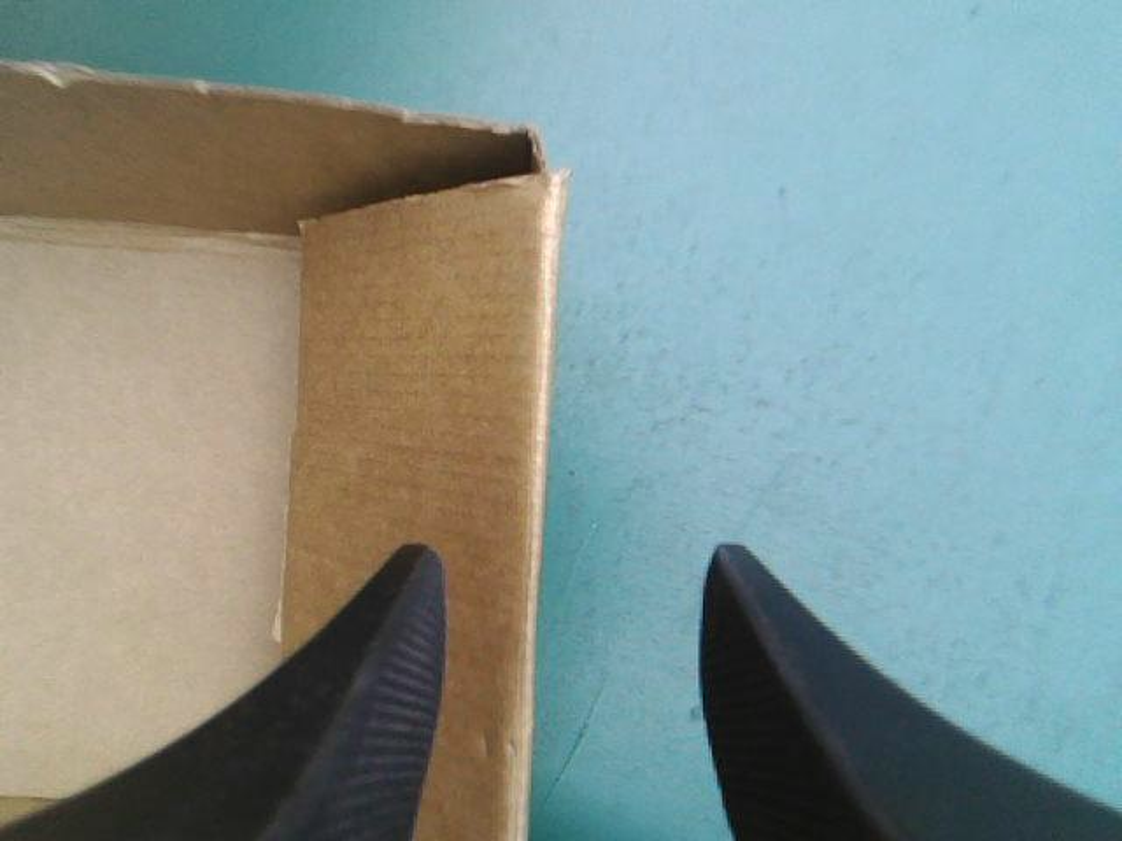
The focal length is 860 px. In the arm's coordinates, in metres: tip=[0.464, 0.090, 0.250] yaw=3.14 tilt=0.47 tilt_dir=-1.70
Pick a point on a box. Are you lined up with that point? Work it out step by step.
Box: pixel (248, 272)
Going straight down, the gripper lands at: (546, 563)
Offset right in the picture ≈ -0.092 m
Offset up in the picture ≈ 0.081 m
Picture right, in the arm's axes = (cos(yaw), sin(yaw)) = (cos(3.14), sin(3.14)) = (-1.000, 0.002)
Picture up, in the arm's axes = (-sin(yaw), cos(yaw)) = (-0.002, -1.000)
Move = offset right × picture right + offset up × picture up = -0.092 × (-1.000, 0.002) + 0.081 × (-0.002, -1.000) = (0.092, -0.081) m
New position = tip + move = (0.464, 0.090) + (0.092, -0.081) = (0.556, 0.009) m
Length of the move = √(0.092² + (-0.081)²) = 0.123 m
Lined up (within 0.02 m)? 0.123 ≥ 0.02, so no
